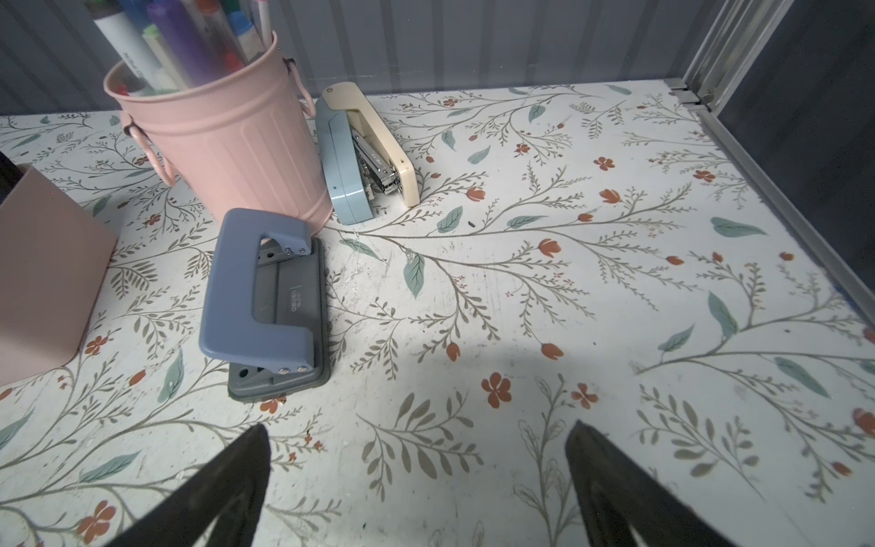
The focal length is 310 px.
Prompt: State the gripper-frame displacement from the fingertips to the stapler at 364,152. Measure in cm.
Response: 5.2 to the left, then 5.4 up, then 20.6 forward

Prompt: Check: the blue hole punch at 265,303 lies to the left of the end effector? Return a boolean.
Response: True

Prompt: Estimate how much forward motion is left before the fingertips come level with the blue hole punch at 265,303. Measure in cm. Leave out the unit.
Response: 10.8

